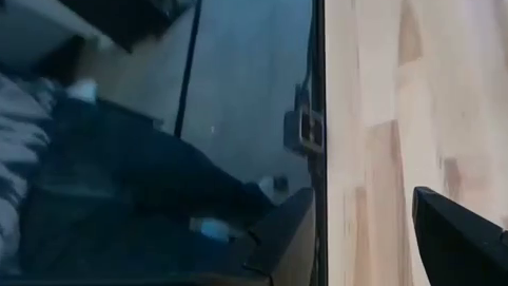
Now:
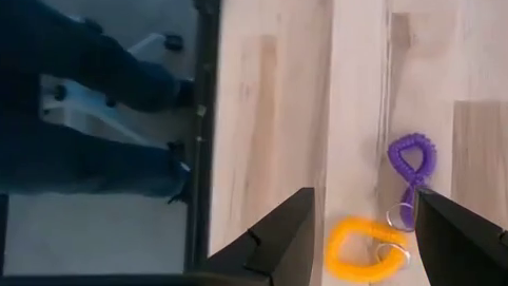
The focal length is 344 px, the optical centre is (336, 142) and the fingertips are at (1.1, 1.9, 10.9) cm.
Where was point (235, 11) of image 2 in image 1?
[335, 169]
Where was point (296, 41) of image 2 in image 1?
[379, 188]
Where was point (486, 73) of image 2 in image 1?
out of view
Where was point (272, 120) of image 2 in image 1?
[368, 248]
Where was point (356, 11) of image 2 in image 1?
[418, 162]
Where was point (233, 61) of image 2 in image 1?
[337, 207]
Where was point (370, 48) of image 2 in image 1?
[432, 186]
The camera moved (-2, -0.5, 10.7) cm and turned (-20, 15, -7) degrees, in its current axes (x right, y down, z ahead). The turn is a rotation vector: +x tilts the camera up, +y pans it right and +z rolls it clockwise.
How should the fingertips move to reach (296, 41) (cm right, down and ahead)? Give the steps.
In image 1: (379, 188)
Lens distortion: small
Corrected for the turn = (379, 188) rotated by (20, -15, 7) degrees = (289, 65)
Parallax in y = 65 − 41 = 24 px
Pixels from centre = 65 − 142 = -77 px
Depth = (focal length × move down − pixels from centre × move ahead) / parallax = (344 × (-0.5) − (-77) × 10.7) / 24 = (-172 − (-823.9)) / 24 = 651.9 / 24 = 27.2 cm
Right of the camera = (x − centre x) × depth / focal length = (296 − 336) × 27.2 / 344 = -3.2 cm
Down from the camera = (y − centre y) × depth / focal length = (41 − 142) × 27.2 / 344 = -8.0 cm
From the fingertips = (right, down, depth) − fingertips = (-3.2, -8.0, 27.2) − (1.1, 1.9, 10.9) = (-4.3, -9.9, 16.3) cm
Between the fingers? no
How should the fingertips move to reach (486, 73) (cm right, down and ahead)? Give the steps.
In image 1: out of view, so can't triangulate
Depth ≈ 23.1 cm
Right of the camera = (x − centre x) × depth / focal length = (486 − 336) × 23.1 / 344 = 10.1 cm
Down from the camera = (y − centre y) × depth / focal length = (73 − 142) × 23.1 / 344 = -4.6 cm
From the fingertips = (right, down, depth) − fingertips = (10.1, -4.6, 23.1) − (1.1, 1.9, 10.9) = (9.0, -6.5, 12.2) cm
Between the fingers? no
